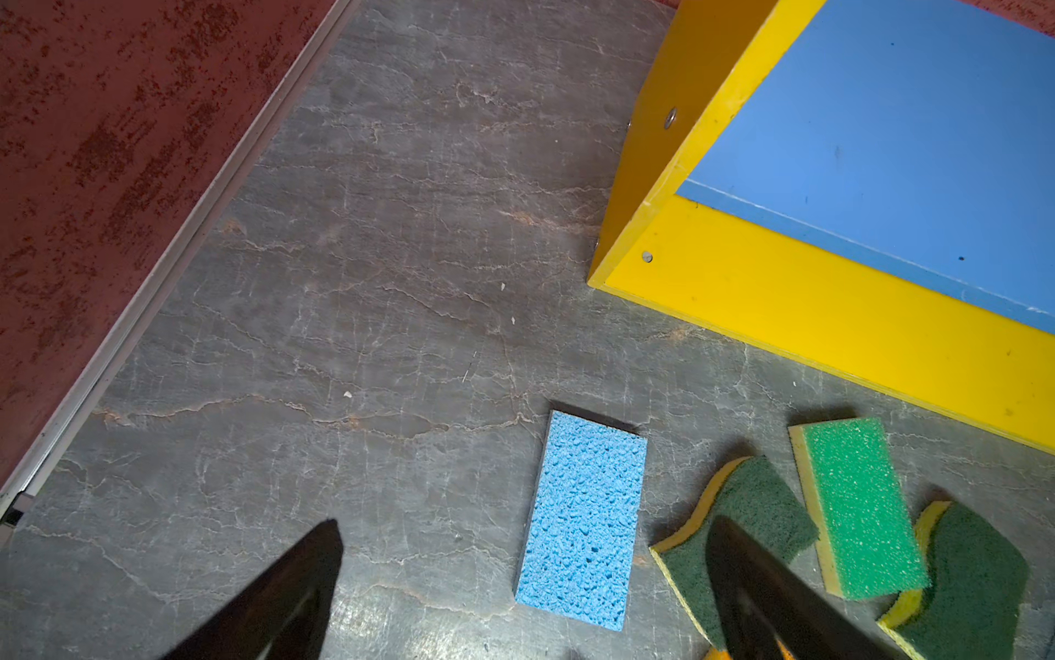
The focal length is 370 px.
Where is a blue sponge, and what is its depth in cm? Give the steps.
Position in the image: (573, 583)
Opposite edges: (533, 510), (636, 530)
Apparent size = √((636 − 533)² + (530 − 510)²) = 105 px
Actual size ≈ 7.5 cm
Distance = focal length × actual size / apparent size = 370 × 7.5 / 105 = 26.4 cm
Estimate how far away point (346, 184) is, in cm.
32.4
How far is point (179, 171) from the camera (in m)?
0.328
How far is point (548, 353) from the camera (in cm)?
30.5
